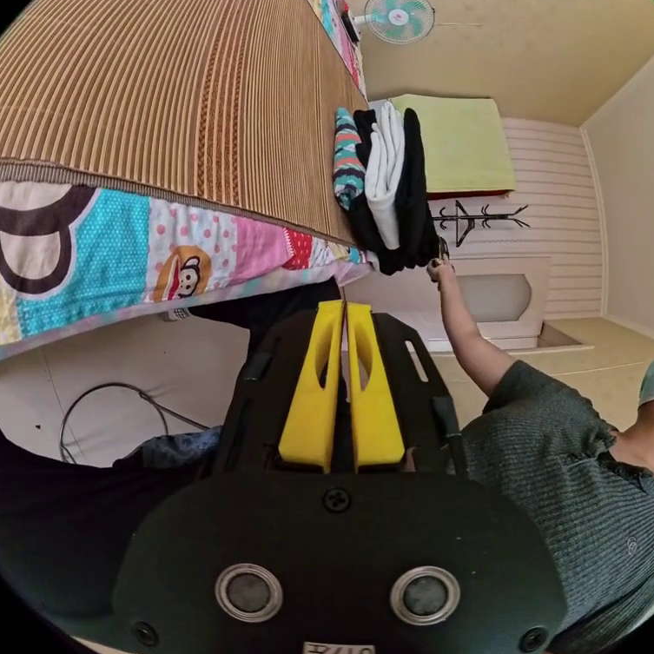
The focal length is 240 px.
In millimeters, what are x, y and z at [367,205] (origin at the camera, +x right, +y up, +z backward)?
(112, 346, -638)

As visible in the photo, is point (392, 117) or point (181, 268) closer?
point (181, 268)

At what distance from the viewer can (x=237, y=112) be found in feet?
0.89

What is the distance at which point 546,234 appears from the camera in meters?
1.99

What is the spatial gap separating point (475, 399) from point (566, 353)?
106.3 cm

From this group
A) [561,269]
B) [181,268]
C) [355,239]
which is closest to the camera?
[181,268]

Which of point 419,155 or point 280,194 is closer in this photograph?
point 280,194

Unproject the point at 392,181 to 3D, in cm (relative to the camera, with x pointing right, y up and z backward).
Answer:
(17.4, 39.9, -58.2)

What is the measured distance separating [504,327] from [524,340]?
37.1cm

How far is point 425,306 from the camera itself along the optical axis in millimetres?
2659

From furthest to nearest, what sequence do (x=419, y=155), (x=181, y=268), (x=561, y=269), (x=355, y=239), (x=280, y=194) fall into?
(x=561, y=269) → (x=355, y=239) → (x=419, y=155) → (x=280, y=194) → (x=181, y=268)

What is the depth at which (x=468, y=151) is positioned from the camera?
73.71 inches

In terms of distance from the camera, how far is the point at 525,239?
210.2 cm

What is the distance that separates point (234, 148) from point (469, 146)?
2783 millimetres

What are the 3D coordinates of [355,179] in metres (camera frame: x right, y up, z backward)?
(0.077, 0.425, -0.626)

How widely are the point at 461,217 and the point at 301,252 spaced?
261.2 centimetres

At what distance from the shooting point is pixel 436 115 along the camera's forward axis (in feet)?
6.00

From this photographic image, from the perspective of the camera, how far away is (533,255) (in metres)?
2.10

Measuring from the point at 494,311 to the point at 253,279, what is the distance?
9.522 ft

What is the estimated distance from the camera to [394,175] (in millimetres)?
580

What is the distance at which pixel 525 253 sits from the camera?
2135mm

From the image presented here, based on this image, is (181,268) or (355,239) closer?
(181,268)

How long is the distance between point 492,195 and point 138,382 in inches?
133.75
